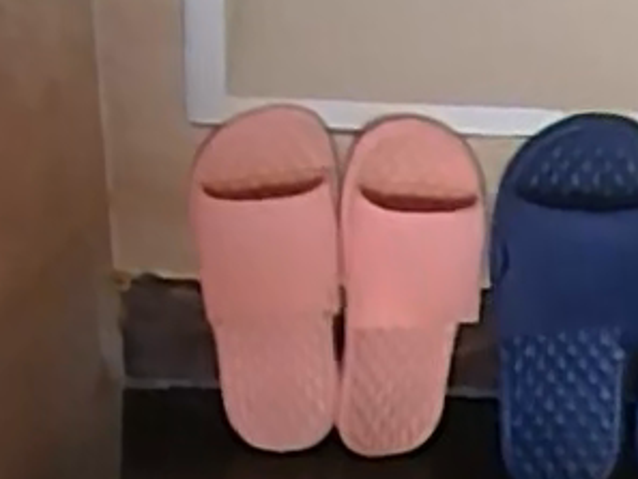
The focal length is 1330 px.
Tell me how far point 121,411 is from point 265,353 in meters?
0.15

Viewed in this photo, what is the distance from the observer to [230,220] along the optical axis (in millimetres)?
926

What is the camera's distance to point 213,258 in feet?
3.16

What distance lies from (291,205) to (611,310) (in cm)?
22.9

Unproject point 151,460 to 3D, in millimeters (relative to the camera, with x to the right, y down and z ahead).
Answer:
(-124, 164, 980)

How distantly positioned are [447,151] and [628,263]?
0.14 meters

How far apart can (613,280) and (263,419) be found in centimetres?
27.7

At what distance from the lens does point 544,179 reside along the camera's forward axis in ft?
3.00

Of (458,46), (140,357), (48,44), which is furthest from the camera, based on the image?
(458,46)

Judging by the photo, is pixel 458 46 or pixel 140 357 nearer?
pixel 140 357

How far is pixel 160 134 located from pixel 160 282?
125 millimetres

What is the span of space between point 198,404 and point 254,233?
6.59 inches

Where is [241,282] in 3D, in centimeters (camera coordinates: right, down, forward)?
(-5.6, 3.1, 96.3)

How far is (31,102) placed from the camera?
84.7cm

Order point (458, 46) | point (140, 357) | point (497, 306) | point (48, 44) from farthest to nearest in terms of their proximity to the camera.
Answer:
point (458, 46), point (140, 357), point (497, 306), point (48, 44)

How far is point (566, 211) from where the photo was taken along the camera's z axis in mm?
881

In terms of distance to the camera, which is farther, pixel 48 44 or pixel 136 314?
pixel 136 314

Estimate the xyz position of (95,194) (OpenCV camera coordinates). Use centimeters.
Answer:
(-15.9, -3.2, 94.2)

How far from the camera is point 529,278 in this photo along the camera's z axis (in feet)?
2.99

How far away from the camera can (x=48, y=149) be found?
88.4 cm

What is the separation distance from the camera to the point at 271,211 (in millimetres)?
917

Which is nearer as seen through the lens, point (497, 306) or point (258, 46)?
point (497, 306)

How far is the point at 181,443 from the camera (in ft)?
3.27
